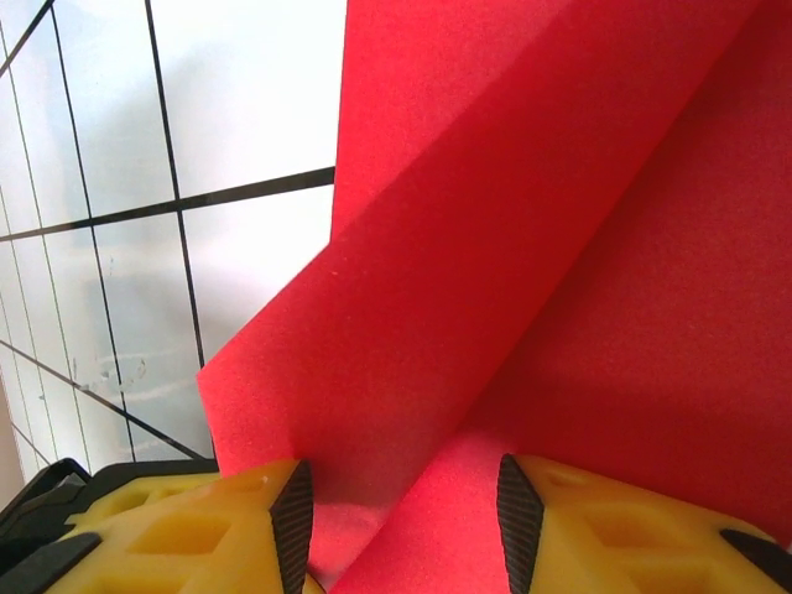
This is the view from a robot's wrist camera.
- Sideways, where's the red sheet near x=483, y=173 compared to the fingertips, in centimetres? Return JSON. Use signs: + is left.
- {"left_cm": -1.2}
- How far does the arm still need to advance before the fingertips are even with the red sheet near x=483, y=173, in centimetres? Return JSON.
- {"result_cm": 1.0}
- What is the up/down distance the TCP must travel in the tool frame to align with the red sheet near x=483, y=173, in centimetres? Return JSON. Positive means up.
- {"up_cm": 5.6}
